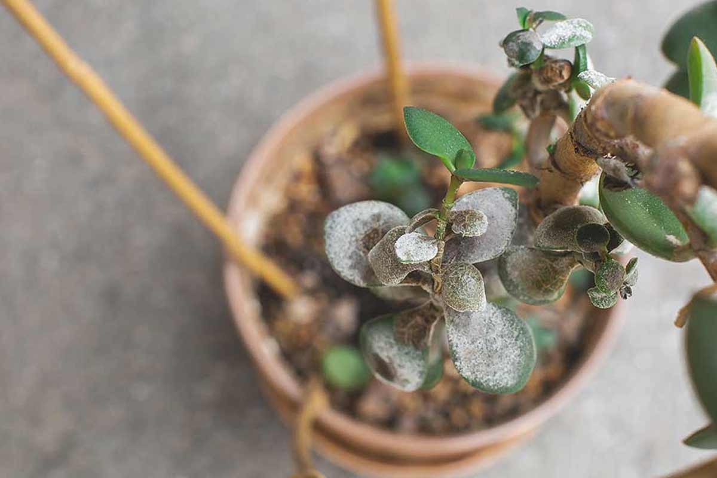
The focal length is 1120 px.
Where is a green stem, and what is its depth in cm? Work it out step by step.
Location: (442, 228)
Endpoints: (434, 290), (454, 176)
Size in the image = sqrt((454 - 434)^2 + (290 - 176)^2) = 116 px
Real size ≈ 2.9 cm
Depth = focal length * real size / size in the image = 1120 * 2.9 / 116 = 28.0 cm
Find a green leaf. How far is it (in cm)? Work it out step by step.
Location: (645, 221)
Endpoints: (599, 185), (691, 257)
Size in the image = sqrt((691 - 599)^2 + (257 - 185)^2) = 117 px
Real size ≈ 2.8 cm
Depth = focal length * real size / size in the image = 1120 * 2.8 / 117 = 26.8 cm
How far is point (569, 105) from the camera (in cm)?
32.1
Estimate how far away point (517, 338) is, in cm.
30.0
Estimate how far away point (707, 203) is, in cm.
22.8
